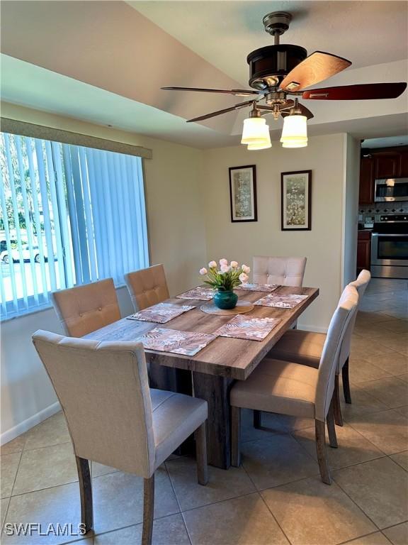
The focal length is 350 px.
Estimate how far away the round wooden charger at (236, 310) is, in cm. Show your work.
Endpoints: (200, 309), (253, 305)
True span: about 37.5 cm
Apparent span = sqrt((253 - 200)^2 + (309 - 305)^2) = 53 px
Depth = focal length * true span / apparent span = 350 * 37.5 / 53 = 247.6 cm
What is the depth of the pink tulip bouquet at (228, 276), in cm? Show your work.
Endpoints: (199, 272), (250, 272)
True span: about 34.6 cm
Apparent span = 250 - 199 = 51 px
Depth = focal length * true span / apparent span = 350 * 34.6 / 51 = 237.5 cm
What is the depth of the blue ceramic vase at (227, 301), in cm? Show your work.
Endpoints: (213, 299), (237, 299)
True span: about 16.9 cm
Apparent span = 237 - 213 = 24 px
Depth = focal length * true span / apparent span = 350 * 16.9 / 24 = 246.5 cm
